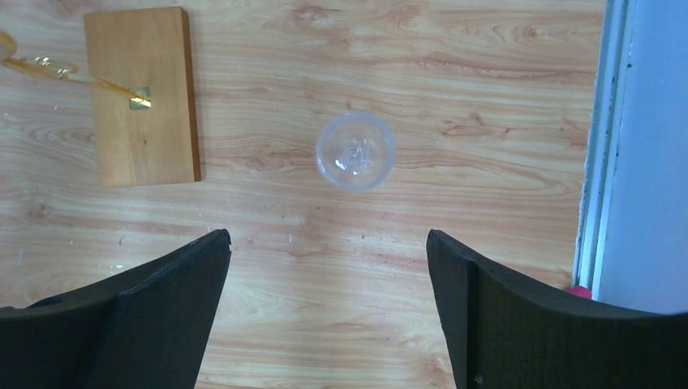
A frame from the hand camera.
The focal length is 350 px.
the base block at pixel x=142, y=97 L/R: Left
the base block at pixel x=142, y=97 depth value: 42 centimetres
